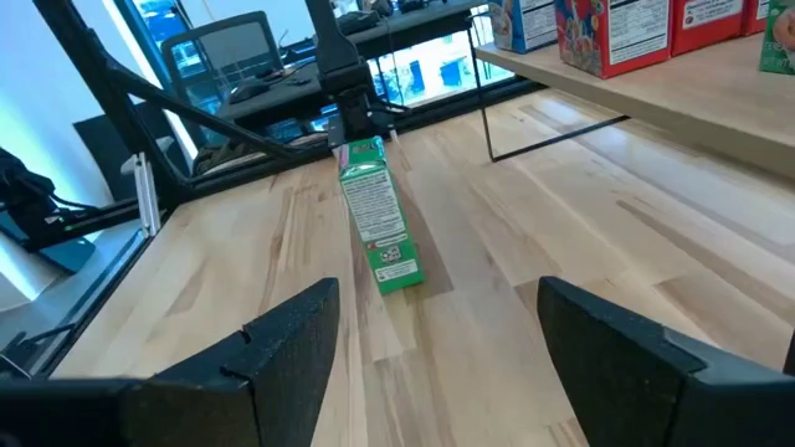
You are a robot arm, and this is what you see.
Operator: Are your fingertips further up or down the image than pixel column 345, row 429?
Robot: up
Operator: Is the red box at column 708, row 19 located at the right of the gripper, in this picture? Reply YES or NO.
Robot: YES
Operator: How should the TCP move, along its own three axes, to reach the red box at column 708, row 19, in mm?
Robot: 176 to the right, 88 up and 178 forward
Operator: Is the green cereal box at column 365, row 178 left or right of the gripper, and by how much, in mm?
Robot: 41 to the left
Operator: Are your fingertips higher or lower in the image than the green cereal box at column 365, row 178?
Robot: lower
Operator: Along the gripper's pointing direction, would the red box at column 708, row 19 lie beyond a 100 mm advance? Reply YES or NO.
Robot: YES
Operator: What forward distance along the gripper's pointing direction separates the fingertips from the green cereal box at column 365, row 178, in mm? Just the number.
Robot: 202
